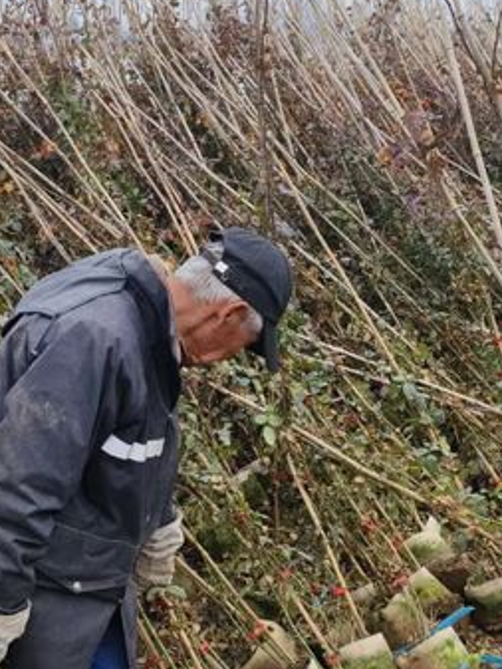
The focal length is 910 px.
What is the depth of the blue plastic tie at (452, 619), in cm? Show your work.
Edges: (431, 634), (472, 606)
Actual size ≈ 16.2 cm
Apparent size = √((472 - 431)² + (634 - 606)²) = 50 px
Depth = focal length · actual size / apparent size = 910 · 16.2 / 50 = 294.8 cm
